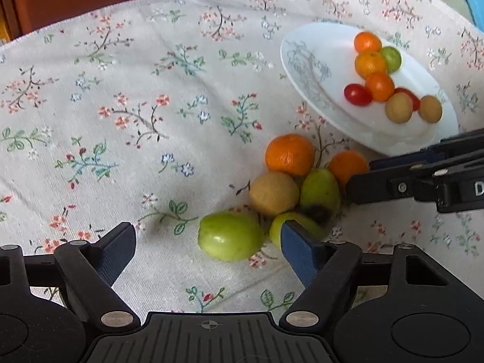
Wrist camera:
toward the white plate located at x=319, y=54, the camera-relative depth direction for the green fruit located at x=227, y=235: farther
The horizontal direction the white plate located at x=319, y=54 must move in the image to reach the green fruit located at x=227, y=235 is left.
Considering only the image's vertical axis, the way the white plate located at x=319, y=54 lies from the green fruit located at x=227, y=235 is up.
